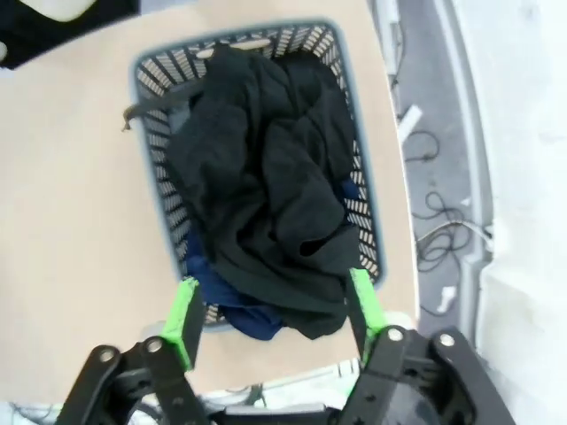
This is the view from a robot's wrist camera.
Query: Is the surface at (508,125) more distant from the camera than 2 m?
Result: No
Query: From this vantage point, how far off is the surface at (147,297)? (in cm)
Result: About 44.0 cm
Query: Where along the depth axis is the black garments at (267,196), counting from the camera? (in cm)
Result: About 28.6 cm
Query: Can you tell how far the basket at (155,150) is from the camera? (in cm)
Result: About 31.5 cm
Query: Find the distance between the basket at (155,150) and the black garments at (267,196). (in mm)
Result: About 132 mm
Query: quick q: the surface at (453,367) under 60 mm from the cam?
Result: No
